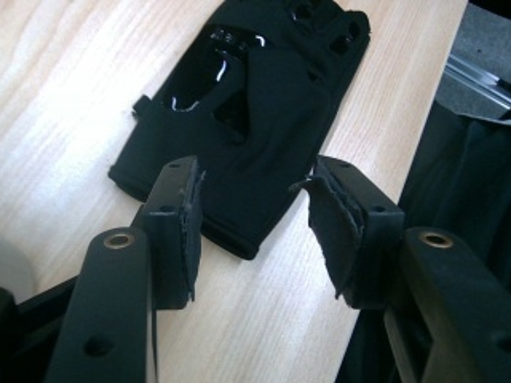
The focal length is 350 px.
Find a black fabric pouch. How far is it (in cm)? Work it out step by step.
Location: (243, 106)
Edges: (176, 69), (320, 144)
Apparent size = √((320 - 176)² + (144 - 69)²) = 162 px
True size ≈ 9.2 cm
Depth = focal length · true size / apparent size = 350 · 9.2 / 162 = 19.9 cm
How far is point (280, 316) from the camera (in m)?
0.17
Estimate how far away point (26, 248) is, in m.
0.16
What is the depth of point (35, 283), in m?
0.16
